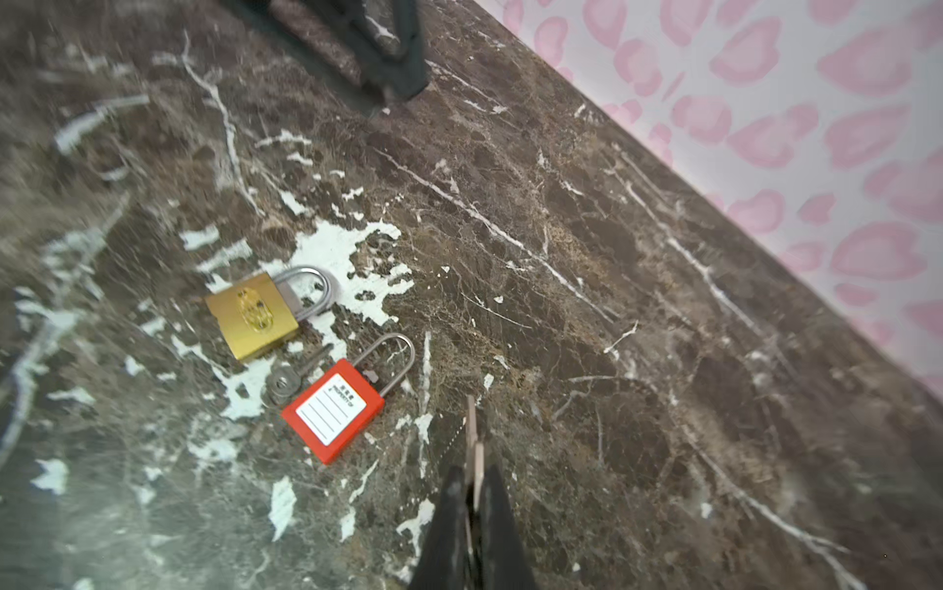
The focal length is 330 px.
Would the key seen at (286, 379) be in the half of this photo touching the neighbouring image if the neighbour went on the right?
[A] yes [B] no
B
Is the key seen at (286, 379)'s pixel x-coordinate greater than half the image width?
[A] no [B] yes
A
